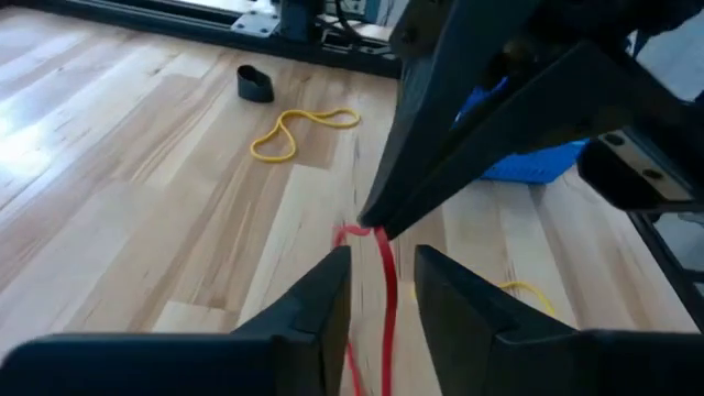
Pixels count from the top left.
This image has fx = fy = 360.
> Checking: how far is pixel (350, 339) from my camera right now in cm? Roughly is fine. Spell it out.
Twenty-one centimetres.
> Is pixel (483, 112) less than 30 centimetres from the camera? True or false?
True.
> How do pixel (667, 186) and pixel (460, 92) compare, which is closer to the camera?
Pixel (460, 92).
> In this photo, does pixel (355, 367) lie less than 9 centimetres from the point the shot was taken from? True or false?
False.
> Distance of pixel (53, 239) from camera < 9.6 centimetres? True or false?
False.
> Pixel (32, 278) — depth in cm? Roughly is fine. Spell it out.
Twenty-one centimetres.
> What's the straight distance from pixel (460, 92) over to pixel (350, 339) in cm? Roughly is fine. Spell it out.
Sixteen centimetres.
